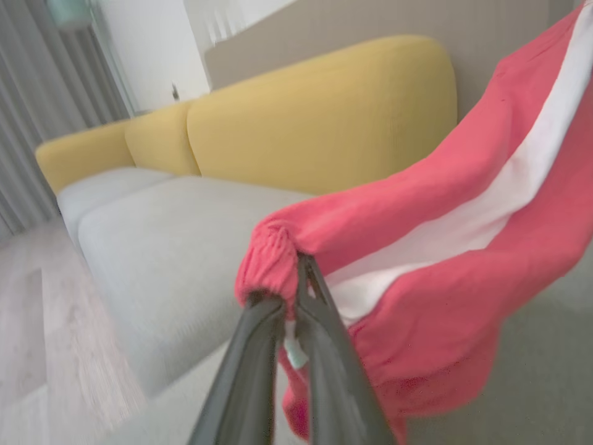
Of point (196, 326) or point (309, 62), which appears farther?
point (309, 62)

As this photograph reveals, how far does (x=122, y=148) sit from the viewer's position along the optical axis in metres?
2.287

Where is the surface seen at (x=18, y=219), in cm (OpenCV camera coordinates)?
(-252.1, -2.9, 259.4)

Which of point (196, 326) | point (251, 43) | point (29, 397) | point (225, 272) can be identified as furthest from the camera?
point (251, 43)

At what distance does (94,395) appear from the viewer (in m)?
0.772

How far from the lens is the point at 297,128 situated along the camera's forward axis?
33.67 inches

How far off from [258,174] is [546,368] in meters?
0.962

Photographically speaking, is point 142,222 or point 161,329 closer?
point 161,329

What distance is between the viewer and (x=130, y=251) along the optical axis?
71.5 cm

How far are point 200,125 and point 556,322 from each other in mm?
1329

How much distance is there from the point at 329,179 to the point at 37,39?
320.4cm

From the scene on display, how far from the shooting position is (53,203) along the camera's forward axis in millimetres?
2743

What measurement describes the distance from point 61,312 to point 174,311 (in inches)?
42.48

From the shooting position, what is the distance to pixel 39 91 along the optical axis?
8.411ft

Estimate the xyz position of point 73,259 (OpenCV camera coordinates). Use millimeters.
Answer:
(-1313, 216, 1707)

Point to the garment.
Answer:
[448, 259]

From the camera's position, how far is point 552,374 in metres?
0.246

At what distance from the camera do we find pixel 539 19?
62.8cm
